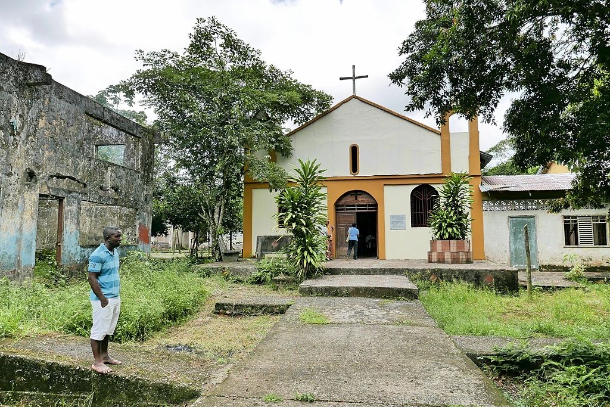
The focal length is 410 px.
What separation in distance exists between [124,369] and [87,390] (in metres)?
0.35

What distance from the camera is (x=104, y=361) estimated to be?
3.46 metres

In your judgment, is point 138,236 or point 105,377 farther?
point 138,236

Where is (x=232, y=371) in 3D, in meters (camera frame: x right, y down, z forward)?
(-0.56, 1.29, 3.13)

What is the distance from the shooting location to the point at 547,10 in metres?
5.18

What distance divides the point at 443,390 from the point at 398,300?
3435 mm

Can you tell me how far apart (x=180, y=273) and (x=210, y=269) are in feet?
6.76

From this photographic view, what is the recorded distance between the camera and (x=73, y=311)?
5.09m

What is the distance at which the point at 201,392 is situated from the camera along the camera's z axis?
2.99 meters

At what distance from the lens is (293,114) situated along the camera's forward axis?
47.6ft

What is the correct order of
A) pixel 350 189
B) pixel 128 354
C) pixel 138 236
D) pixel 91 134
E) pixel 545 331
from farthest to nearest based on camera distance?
pixel 350 189
pixel 138 236
pixel 91 134
pixel 545 331
pixel 128 354

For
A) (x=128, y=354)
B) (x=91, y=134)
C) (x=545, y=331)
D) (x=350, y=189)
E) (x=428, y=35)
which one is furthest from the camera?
(x=350, y=189)

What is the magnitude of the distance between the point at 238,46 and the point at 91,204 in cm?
680

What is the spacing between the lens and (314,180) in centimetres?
884

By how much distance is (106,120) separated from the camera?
33.0ft

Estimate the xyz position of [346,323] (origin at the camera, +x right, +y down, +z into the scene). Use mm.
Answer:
(476, 1378, 4684)

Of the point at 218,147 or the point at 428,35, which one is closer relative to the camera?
the point at 428,35

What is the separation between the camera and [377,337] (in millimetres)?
4039

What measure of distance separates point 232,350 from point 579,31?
18.8ft

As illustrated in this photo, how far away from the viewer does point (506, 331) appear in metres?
4.89

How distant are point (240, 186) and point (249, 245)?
7.04ft

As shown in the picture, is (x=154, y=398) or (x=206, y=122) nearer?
(x=154, y=398)

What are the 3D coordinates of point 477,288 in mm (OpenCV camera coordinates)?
(3462, 1698, 8172)
